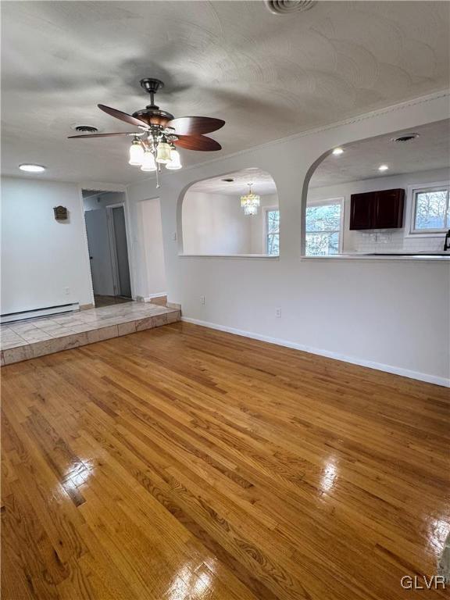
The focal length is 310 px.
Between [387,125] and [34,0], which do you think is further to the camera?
[387,125]

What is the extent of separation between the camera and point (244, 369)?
3.24 metres

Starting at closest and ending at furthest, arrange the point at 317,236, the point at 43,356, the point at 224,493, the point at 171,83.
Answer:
the point at 224,493, the point at 171,83, the point at 43,356, the point at 317,236

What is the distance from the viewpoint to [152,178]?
204 inches

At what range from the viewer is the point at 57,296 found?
5316mm

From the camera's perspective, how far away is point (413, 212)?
559cm

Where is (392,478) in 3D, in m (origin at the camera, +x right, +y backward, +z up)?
(0.95, -1.74, -1.02)

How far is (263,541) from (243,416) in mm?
1005

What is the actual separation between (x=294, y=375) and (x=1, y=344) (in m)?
3.52

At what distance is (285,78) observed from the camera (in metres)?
2.10

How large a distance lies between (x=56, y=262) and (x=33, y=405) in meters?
3.25

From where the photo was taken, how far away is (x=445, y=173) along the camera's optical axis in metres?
5.13

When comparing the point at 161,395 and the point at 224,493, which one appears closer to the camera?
the point at 224,493

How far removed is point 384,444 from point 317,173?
4674mm

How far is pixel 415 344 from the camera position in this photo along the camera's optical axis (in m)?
2.86

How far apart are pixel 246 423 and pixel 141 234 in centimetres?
468

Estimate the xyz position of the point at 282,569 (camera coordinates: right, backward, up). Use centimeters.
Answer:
(24, -128, -113)

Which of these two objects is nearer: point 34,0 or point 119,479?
point 34,0

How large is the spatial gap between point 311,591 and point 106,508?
3.41ft

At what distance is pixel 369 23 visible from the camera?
1591 mm

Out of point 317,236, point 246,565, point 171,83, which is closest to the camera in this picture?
point 246,565

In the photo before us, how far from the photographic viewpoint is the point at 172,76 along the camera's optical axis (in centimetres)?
202

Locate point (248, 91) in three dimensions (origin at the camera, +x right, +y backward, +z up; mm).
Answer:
(177, -2268, 1550)
